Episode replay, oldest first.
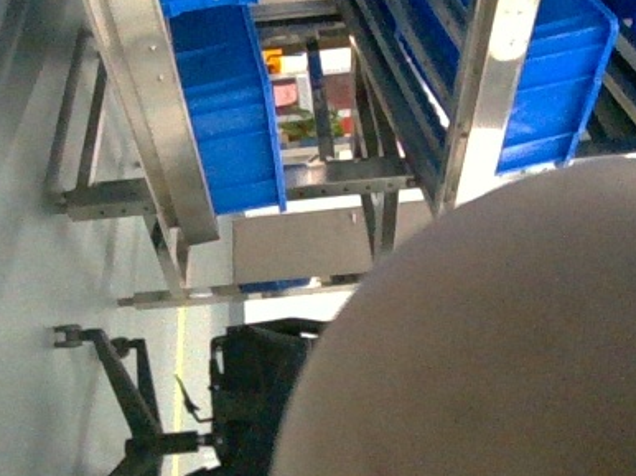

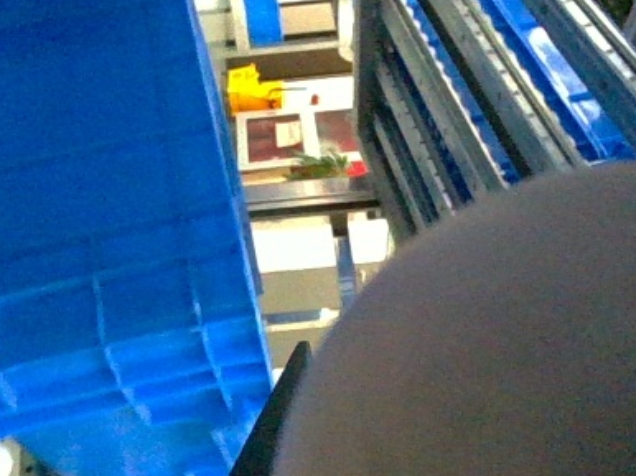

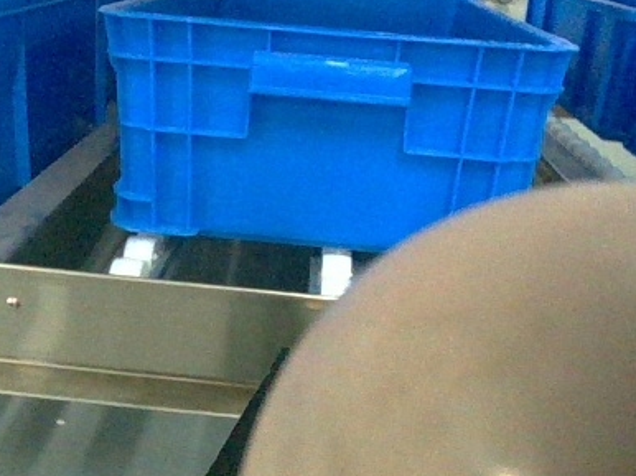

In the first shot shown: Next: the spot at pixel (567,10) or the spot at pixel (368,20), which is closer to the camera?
spot at pixel (567,10)
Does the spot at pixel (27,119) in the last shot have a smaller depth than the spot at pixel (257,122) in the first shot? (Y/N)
Y
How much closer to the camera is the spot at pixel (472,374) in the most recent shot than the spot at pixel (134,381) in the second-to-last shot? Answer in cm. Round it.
30
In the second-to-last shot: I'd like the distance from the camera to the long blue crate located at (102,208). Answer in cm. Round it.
37
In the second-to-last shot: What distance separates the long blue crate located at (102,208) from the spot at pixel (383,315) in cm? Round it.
32
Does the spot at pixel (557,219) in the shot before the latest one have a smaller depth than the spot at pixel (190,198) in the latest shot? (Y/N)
Y
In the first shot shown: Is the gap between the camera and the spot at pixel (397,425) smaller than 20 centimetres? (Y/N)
Y
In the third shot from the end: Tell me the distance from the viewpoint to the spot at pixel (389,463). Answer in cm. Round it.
8
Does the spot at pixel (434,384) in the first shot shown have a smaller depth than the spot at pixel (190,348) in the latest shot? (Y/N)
Y
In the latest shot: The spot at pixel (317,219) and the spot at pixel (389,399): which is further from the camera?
spot at pixel (317,219)
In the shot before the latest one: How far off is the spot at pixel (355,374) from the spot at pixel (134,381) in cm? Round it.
31
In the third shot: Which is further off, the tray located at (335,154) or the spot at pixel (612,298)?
tray located at (335,154)
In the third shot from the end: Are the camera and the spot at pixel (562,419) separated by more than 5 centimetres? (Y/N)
Y
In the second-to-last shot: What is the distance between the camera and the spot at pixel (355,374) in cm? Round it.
8
